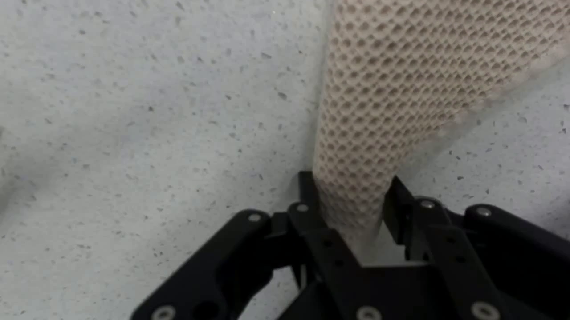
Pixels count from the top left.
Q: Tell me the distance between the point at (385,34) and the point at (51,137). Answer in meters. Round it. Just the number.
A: 0.16
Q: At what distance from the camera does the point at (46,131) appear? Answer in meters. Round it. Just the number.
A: 0.16
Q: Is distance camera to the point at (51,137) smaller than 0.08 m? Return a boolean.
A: false
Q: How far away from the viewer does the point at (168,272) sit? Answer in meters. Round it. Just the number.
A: 0.20
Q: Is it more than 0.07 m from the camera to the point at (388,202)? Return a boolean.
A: true
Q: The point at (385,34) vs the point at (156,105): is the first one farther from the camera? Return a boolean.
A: false
